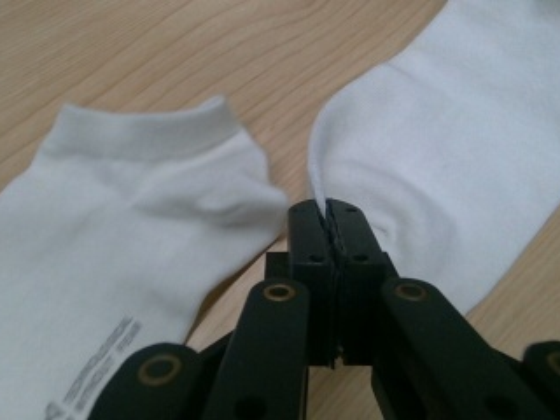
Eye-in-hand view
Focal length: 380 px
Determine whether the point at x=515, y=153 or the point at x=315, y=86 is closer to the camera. The point at x=515, y=153
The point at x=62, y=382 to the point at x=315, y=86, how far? 13.6 centimeters
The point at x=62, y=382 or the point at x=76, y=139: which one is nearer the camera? The point at x=62, y=382
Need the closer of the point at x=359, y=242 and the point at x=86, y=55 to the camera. The point at x=359, y=242
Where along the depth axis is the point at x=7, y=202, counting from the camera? 13.8 centimeters
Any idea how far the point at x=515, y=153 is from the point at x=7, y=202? 18.0 centimeters
